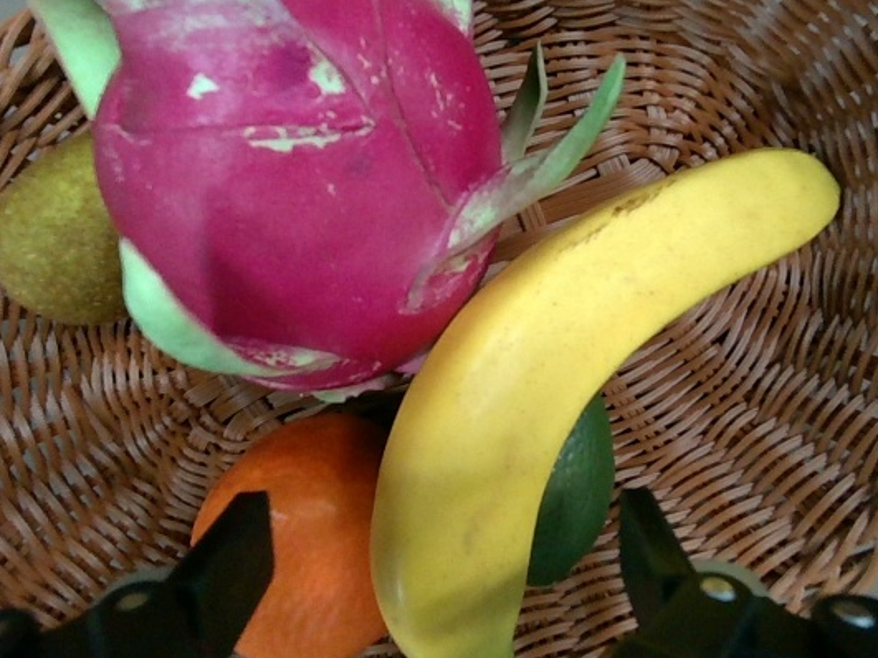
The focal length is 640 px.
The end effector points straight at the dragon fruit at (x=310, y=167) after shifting 23 mm to the left and 84 mm up.
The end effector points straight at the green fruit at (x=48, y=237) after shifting 109 mm to the left and 68 mm up.
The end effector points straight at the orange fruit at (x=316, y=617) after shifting 35 mm to the left and 33 mm down.
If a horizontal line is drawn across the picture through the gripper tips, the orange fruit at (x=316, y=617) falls below it.
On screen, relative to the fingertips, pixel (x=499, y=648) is lower.
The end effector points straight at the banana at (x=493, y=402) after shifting 12 mm to the right and 35 mm up.
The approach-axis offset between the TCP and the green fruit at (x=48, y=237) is 19 mm.
